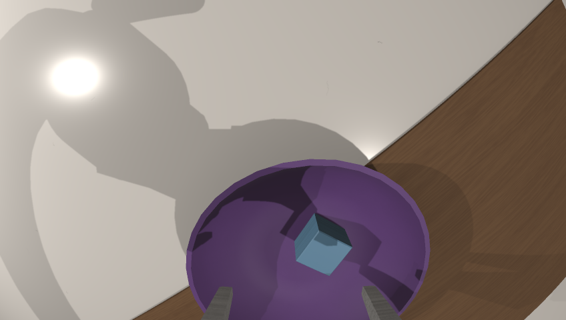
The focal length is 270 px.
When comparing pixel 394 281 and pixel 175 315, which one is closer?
pixel 394 281

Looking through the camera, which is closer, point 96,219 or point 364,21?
point 364,21

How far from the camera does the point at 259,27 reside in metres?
0.147

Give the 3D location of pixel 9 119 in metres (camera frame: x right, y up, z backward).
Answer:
(-0.245, 0.037, -0.156)

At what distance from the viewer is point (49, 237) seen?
0.600ft

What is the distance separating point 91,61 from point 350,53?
172mm

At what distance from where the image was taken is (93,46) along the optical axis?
146 millimetres

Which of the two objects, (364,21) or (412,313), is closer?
(364,21)

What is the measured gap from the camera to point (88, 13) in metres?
0.140

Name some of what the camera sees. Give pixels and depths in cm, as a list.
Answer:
- bowl (269,228): 16.9 cm
- cube (322,245): 14.6 cm

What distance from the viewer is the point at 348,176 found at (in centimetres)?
14.2

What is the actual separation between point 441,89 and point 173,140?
0.176 meters

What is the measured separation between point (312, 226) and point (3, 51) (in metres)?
0.305

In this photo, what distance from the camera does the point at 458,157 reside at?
0.535 feet

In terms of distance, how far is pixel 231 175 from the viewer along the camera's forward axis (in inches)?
6.61

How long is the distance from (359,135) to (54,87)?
22.3 cm

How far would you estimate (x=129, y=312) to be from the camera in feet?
0.658

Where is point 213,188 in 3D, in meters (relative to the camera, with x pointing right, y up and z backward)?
(-0.044, -0.018, -0.170)
